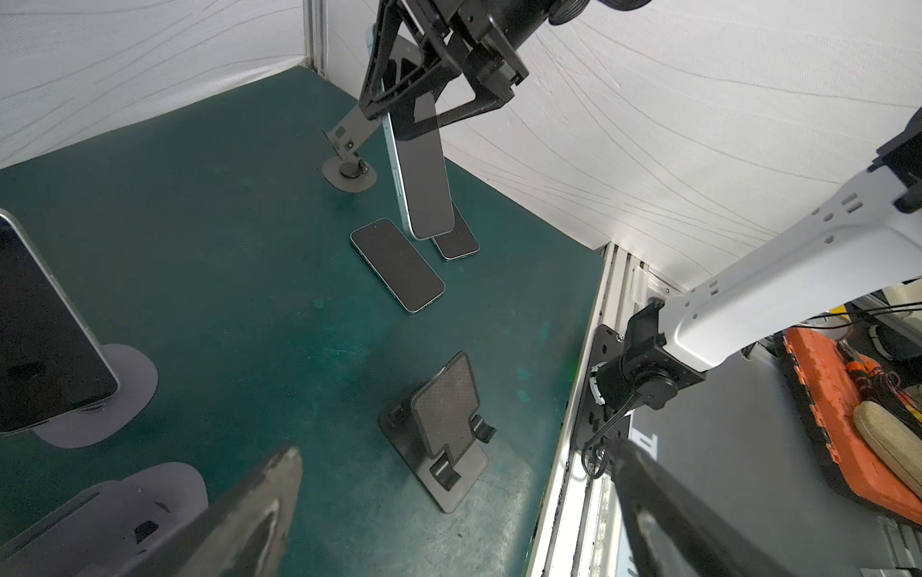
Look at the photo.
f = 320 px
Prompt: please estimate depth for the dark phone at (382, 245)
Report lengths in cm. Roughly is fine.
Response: 47 centimeters

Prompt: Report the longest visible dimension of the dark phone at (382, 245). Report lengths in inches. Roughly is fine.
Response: 6 inches

